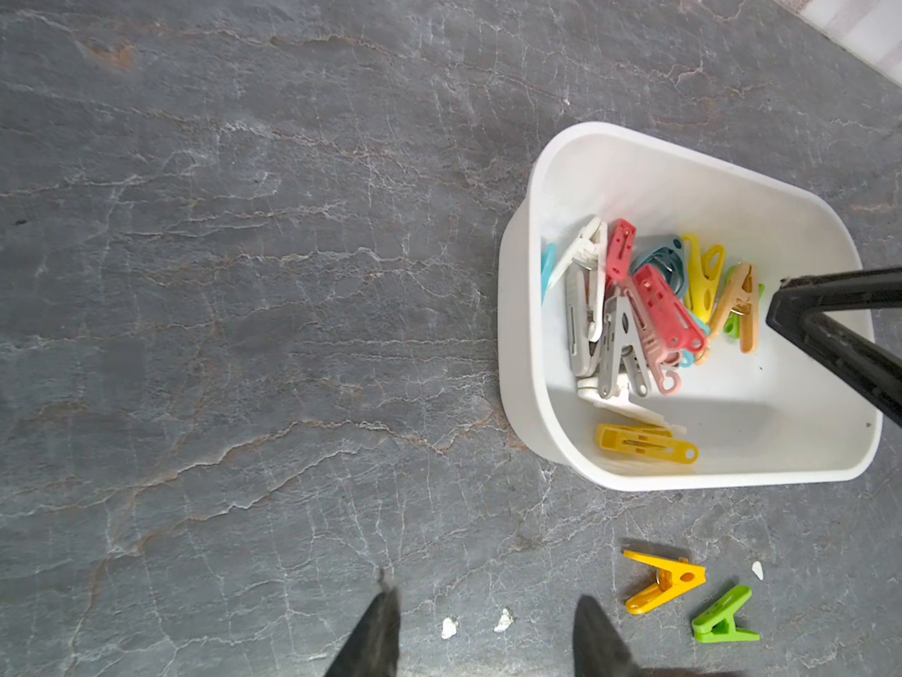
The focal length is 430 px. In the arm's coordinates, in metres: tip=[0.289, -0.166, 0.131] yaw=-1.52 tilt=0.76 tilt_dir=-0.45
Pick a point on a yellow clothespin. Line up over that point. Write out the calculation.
Yellow clothespin: at (679, 577)
Where the gripper would land: (375, 528)
Gap right in the image ≈ 0.174 m
Gap up in the image ≈ -0.034 m
Image right, in the arm's axes = (cos(yaw), sin(yaw)) = (cos(-1.52), sin(-1.52)) = (0.051, -0.999)
Image up, in the arm's axes = (-sin(yaw), cos(yaw)) = (0.999, 0.051)
Move = gap right × image right + gap up × image up = 0.174 × (0.051, -0.999) + (-0.034) × (0.999, 0.051) = (-0.025, -0.176) m
Goal = tip + move = (0.289, -0.166) + (-0.025, -0.176) = (0.264, -0.342) m
Distance to move = √((-0.025)² + (-0.176)²) = 0.178 m
Lined up to begin with (within 0.02 m)? 0.178 ≥ 0.02, so no
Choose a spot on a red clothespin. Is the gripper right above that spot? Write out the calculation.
Red clothespin: at (623, 231)
Where the gripper would land: (375, 528)
Gap right in the image ≈ 0.137 m
Gap up in the image ≈ 0.156 m
Image right, in the arm's axes = (cos(yaw), sin(yaw)) = (cos(-1.52), sin(-1.52)) = (0.051, -0.999)
Image up, in the arm's axes = (-sin(yaw), cos(yaw)) = (0.999, 0.051)
Move = gap right × image right + gap up × image up = 0.137 × (0.051, -0.999) + 0.156 × (0.999, 0.051) = (0.163, -0.129) m
Goal = tip + move = (0.289, -0.166) + (0.163, -0.129) = (0.452, -0.295) m
Distance to move = √(0.163² + (-0.129)²) = 0.208 m
Lined up (within 0.02 m)? 0.208 ≥ 0.02, so no
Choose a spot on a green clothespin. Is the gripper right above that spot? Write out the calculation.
Green clothespin: at (713, 625)
Where the gripper would land: (375, 528)
Gap right in the image ≈ 0.210 m
Gap up in the image ≈ -0.067 m
Image right, in the arm's axes = (cos(yaw), sin(yaw)) = (cos(-1.52), sin(-1.52)) = (0.051, -0.999)
Image up, in the arm's axes = (-sin(yaw), cos(yaw)) = (0.999, 0.051)
Move = gap right × image right + gap up × image up = 0.210 × (0.051, -0.999) + (-0.067) × (0.999, 0.051) = (-0.056, -0.213) m
Goal = tip + move = (0.289, -0.166) + (-0.056, -0.213) = (0.233, -0.379) m
Distance to move = √((-0.056)² + (-0.213)²) = 0.220 m
Lined up (within 0.02 m)? 0.220 ≥ 0.02, so no
